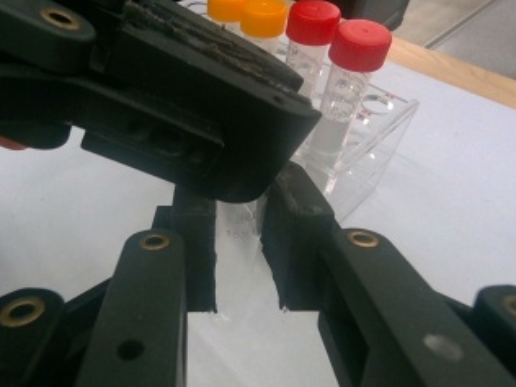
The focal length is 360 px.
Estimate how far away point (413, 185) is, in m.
0.252
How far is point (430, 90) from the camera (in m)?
0.330
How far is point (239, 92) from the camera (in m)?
0.069
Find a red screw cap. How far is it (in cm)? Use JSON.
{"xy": [363, 40], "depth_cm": 12.7}
